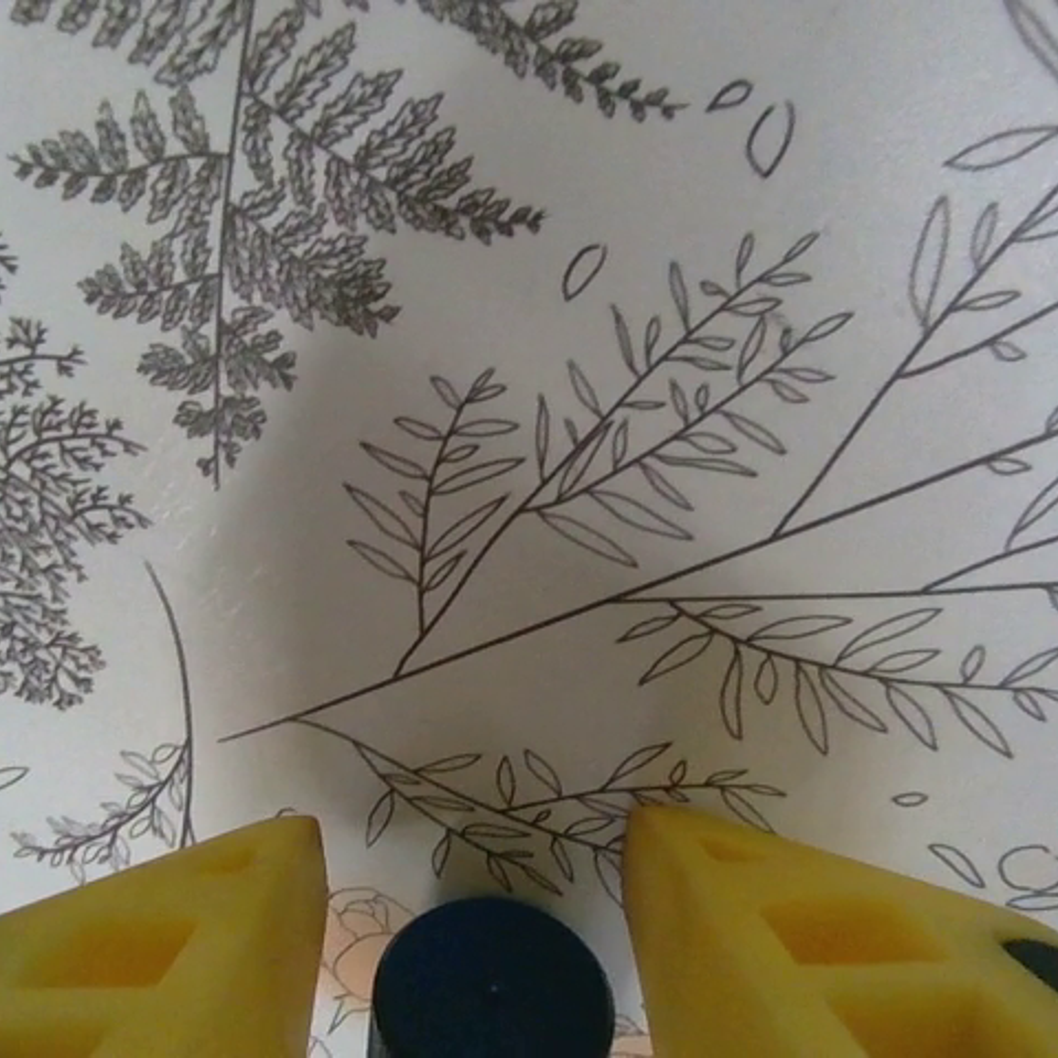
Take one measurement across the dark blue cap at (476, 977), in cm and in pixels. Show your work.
True size ≈ 2.4 cm
Edge pixels: (375, 977), (605, 977)
Size in pixels = 605 − 375 = 230 px
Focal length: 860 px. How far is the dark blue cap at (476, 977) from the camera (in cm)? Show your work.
Depth = focal length × true size / size in pixels = 860 × 2.4 / 230 = 9.0 cm
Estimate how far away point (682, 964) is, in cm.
7.8
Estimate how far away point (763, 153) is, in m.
0.065
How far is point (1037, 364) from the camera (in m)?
0.066
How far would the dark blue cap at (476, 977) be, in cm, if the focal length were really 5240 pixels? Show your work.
Depth = focal length × true size / size in pixels = 5240 × 2.4 / 230 = 54.7 cm
